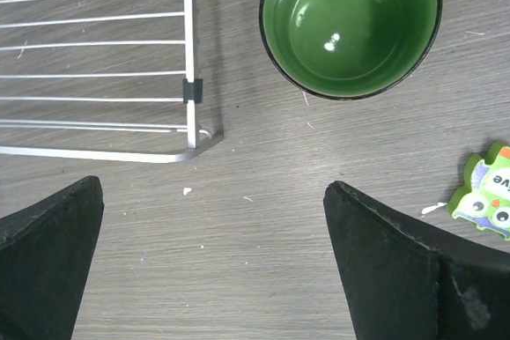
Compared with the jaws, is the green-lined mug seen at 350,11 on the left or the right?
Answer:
Right.
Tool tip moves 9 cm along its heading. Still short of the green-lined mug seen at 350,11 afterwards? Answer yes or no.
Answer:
Yes.
